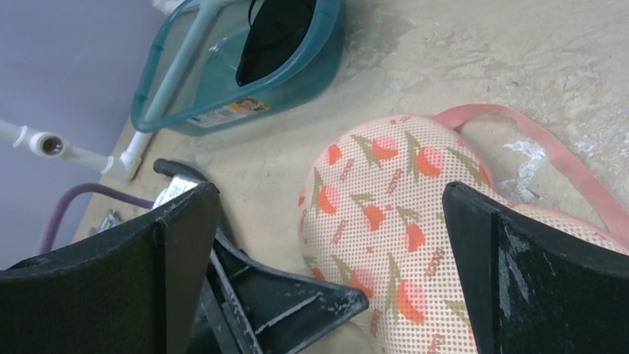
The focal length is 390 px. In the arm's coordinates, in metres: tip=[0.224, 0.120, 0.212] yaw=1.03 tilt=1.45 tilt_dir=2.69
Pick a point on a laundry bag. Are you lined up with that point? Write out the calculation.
Laundry bag: at (374, 237)
Going straight down, the gripper lands at: (489, 281)
Error right in the image ≈ -0.071 m
Error up in the image ≈ 0.034 m
Image right, in the arm's axes = (cos(yaw), sin(yaw)) = (cos(1.03), sin(1.03)) = (0.515, 0.857)
Image up, in the arm's axes = (-sin(yaw), cos(yaw)) = (-0.857, 0.515)
Move = error right × image right + error up × image up = -0.071 × (0.515, 0.857) + 0.034 × (-0.857, 0.515) = (-0.066, -0.043) m
Goal = tip + move = (0.224, 0.120) + (-0.066, -0.043) = (0.158, 0.077) m
Length of the move = √((-0.066)² + (-0.043)²) = 0.079 m
Lined up (within 0.02 m)? 0.079 ≥ 0.02, so no
